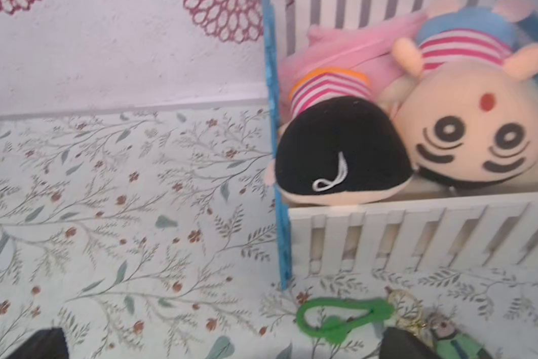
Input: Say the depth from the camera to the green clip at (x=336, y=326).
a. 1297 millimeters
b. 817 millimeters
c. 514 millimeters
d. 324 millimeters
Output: d
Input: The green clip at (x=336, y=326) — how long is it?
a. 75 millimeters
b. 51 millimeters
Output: a
